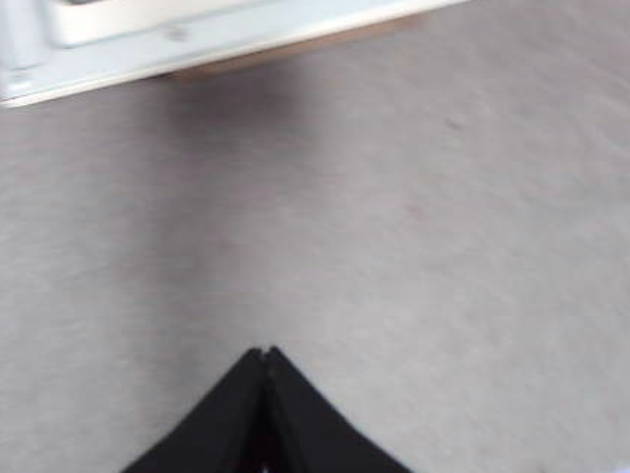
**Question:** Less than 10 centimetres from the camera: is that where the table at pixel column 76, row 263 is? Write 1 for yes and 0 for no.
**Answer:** 0

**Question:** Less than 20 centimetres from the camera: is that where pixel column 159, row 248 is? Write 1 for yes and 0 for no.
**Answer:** 0

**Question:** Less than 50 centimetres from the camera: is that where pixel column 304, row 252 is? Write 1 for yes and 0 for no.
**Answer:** 1

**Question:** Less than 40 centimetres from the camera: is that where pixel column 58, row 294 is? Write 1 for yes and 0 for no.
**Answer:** 1

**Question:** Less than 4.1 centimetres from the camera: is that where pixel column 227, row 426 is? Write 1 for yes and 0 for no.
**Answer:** 0

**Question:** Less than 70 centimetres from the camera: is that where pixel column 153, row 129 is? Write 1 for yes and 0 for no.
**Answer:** 1

